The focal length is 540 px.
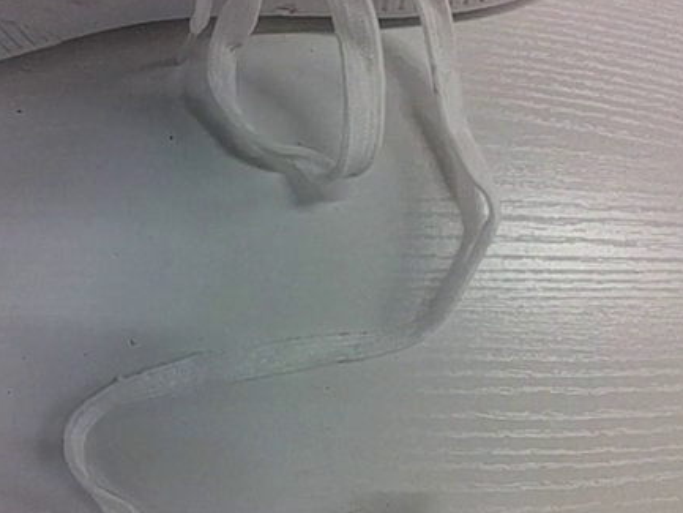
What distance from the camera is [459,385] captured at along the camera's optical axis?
134 millimetres

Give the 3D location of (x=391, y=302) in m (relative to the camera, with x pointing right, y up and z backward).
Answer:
(0.013, -0.012, -0.137)

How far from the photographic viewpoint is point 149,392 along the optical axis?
135mm

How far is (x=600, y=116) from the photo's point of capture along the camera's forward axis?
0.143 metres

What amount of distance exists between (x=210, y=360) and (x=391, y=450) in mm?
53

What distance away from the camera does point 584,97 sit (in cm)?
14.4

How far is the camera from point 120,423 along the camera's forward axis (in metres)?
0.134

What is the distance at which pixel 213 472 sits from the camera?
13.2cm

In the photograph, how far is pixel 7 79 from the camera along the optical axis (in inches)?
5.85

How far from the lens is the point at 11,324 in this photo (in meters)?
0.138

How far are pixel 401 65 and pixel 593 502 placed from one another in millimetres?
134

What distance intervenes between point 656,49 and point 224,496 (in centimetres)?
18.7

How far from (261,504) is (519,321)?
0.083 metres

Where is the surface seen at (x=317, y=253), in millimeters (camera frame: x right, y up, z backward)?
(-6, 1, -139)

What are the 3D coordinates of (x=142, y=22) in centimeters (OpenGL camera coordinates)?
(-6.0, 7.4, -14.9)

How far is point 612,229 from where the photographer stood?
0.139 metres

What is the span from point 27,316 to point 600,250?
0.164 m

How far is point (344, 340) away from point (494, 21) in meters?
0.103
